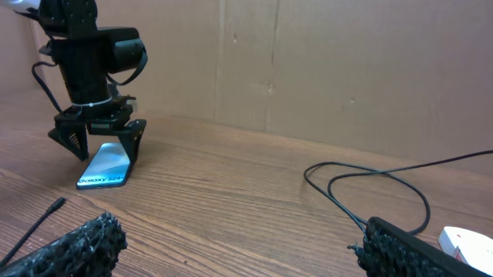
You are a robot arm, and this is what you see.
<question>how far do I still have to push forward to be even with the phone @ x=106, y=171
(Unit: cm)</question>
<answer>29.8 cm.</answer>
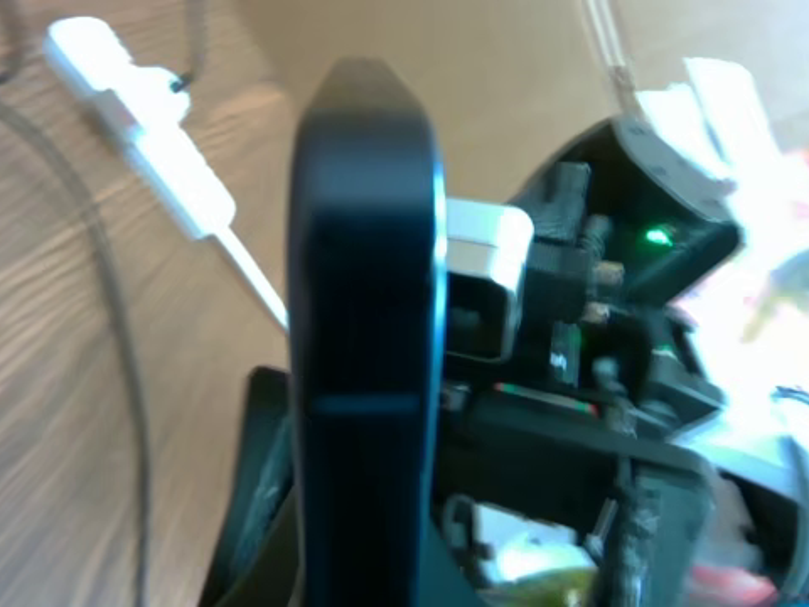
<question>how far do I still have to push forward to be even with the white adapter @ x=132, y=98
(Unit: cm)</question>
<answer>39.8 cm.</answer>
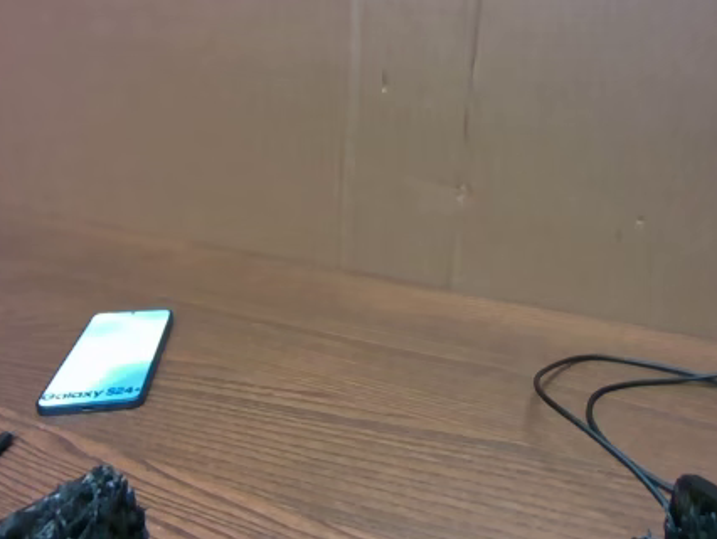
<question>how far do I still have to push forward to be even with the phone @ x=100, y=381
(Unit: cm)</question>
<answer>29.5 cm.</answer>
